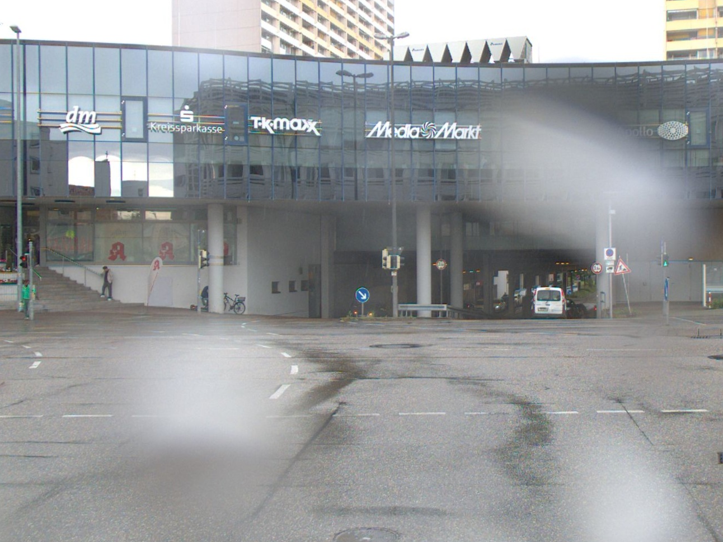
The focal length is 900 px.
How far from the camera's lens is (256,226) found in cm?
5118

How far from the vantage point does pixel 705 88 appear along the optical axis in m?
46.0

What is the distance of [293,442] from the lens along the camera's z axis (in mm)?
7998

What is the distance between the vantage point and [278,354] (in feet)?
58.5

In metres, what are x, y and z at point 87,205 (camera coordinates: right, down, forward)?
(-14.33, -3.28, 48.14)

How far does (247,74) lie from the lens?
44.9 metres

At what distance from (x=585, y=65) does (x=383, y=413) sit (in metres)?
40.9

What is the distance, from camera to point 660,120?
4661cm

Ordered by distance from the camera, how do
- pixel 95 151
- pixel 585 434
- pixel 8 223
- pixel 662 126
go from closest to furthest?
pixel 585 434 < pixel 95 151 < pixel 662 126 < pixel 8 223

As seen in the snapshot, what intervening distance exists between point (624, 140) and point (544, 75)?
5304 millimetres

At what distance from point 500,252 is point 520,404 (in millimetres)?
57722

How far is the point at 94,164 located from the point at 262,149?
26.0 ft

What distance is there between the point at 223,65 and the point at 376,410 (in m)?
37.0

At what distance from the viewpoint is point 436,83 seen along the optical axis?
4709 centimetres

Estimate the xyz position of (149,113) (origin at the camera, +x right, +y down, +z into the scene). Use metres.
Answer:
(-10.10, -7.18, 43.58)

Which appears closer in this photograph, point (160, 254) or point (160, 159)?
point (160, 159)

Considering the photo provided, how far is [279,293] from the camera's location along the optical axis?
53926 millimetres

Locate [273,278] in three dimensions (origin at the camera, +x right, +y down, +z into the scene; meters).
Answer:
(-5.14, 0.39, 53.28)

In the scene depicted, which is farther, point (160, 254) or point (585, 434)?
point (160, 254)

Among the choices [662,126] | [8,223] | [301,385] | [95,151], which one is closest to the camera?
[301,385]

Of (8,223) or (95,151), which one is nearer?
(95,151)

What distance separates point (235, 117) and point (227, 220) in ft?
22.7

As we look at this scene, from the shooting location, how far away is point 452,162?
47174 mm
